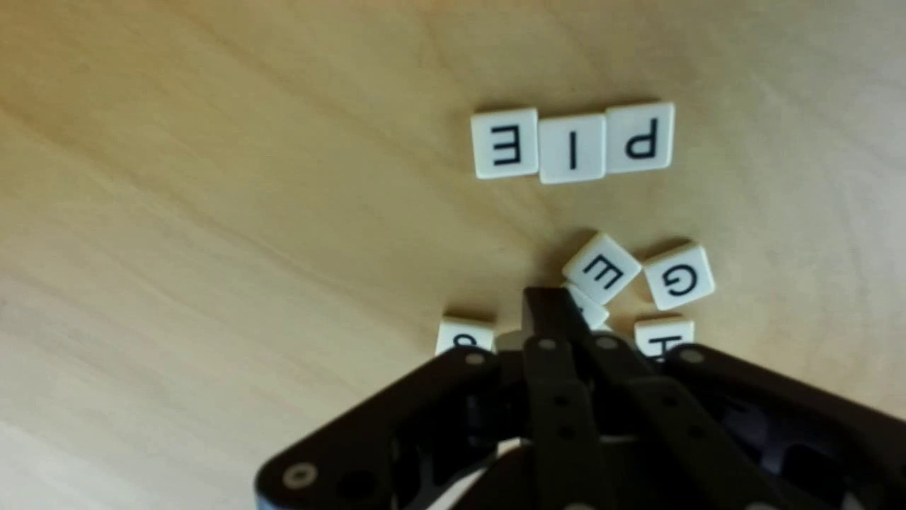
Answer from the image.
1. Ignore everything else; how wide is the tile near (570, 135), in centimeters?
Just about 1.9cm.
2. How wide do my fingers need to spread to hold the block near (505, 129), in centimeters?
Best guess: 1.9cm.
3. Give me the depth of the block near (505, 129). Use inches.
Roughly 5.8in.
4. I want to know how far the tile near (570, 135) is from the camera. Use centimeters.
About 14.7cm from the camera.
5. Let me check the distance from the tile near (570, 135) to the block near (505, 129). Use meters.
Looks like 0.019m.
